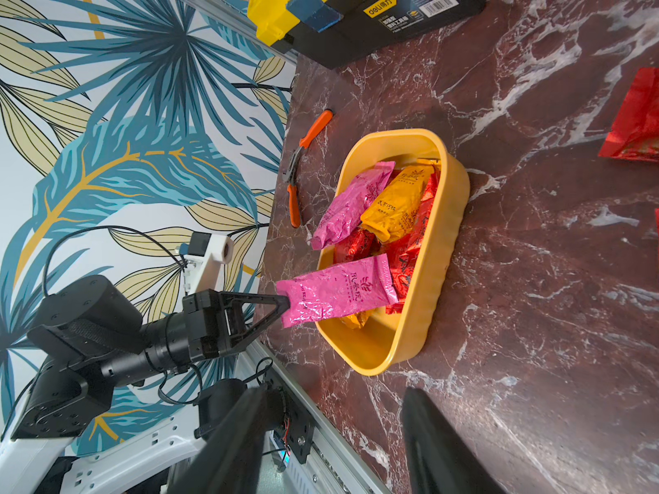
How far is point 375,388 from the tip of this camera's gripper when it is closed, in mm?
301

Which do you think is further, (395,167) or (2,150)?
(2,150)

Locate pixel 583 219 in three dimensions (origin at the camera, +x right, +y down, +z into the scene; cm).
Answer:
(19.7, -2.0, 21.3)

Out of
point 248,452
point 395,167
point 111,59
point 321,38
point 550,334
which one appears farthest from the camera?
point 111,59

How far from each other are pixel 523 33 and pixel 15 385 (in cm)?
97.0

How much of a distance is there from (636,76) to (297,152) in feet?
1.73

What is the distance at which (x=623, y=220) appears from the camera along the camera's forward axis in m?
0.20

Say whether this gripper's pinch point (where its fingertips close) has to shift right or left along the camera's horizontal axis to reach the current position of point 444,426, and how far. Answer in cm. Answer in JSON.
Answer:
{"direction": "right", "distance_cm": 3.0}

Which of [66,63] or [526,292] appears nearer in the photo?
[526,292]

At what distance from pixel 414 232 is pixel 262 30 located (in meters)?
0.42

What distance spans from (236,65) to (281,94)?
0.13 metres

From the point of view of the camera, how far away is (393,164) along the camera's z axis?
32.9cm

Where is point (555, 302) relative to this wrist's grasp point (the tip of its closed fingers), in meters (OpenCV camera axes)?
(0.179, -0.008, 0.125)

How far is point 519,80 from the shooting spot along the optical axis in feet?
0.86

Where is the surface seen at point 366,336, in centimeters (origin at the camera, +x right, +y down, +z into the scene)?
(4.7, 10.6, 35.4)

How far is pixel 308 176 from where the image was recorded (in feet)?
1.95

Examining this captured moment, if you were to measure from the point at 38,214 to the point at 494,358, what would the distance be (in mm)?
789

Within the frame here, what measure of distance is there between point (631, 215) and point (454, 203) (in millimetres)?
119

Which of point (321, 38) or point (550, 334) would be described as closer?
point (550, 334)

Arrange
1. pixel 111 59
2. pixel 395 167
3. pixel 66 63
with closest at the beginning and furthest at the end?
pixel 395 167 → pixel 66 63 → pixel 111 59

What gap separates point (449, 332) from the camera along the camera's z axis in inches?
11.46

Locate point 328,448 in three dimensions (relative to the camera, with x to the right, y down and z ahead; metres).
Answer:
(-0.002, 0.283, 0.423)

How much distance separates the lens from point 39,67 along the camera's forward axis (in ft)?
1.72

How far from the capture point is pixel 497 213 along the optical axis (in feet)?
0.87

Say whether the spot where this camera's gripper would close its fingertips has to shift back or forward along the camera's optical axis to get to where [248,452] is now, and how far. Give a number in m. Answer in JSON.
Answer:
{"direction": "back", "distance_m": 0.018}

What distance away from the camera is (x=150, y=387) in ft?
2.21

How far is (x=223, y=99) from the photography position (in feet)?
2.32
